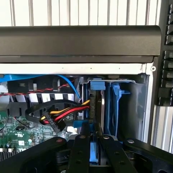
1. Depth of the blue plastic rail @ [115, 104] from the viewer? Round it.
~19 centimetres
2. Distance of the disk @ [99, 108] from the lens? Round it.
~17 centimetres
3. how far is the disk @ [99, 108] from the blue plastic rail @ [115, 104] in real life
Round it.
~3 centimetres
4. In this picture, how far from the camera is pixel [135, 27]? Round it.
~14 centimetres
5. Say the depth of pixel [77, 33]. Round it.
~14 centimetres
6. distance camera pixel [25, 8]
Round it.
~30 centimetres
